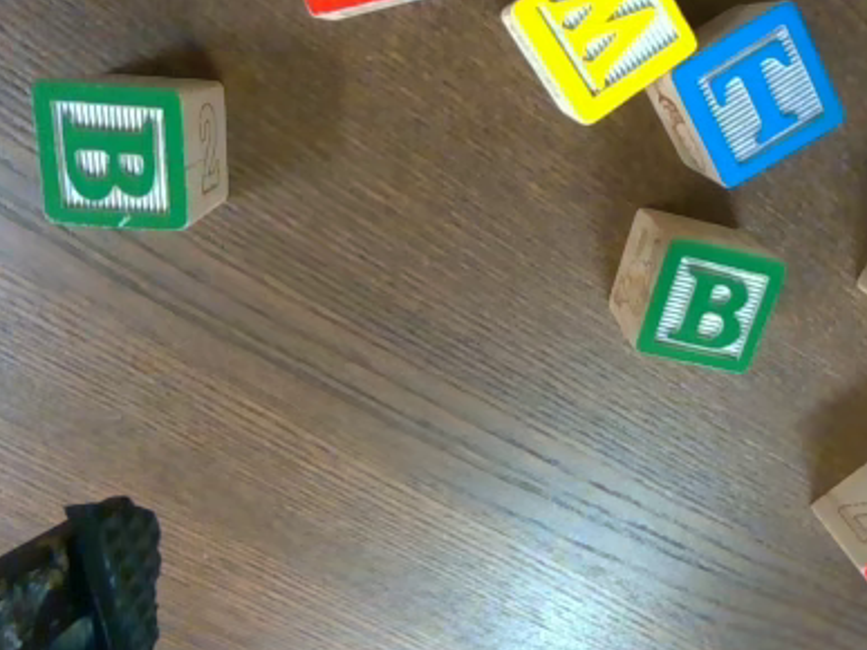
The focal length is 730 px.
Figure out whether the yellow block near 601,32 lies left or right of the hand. right
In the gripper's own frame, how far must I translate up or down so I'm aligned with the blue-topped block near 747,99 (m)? 0.037m up
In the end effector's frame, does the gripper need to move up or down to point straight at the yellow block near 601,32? up
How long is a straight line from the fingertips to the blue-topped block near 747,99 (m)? 0.109m
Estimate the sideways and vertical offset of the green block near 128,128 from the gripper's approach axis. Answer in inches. 3.1in left; 1.3in up
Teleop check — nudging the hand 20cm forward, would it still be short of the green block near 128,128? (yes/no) no
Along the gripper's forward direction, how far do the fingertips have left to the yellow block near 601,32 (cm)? 8.8cm
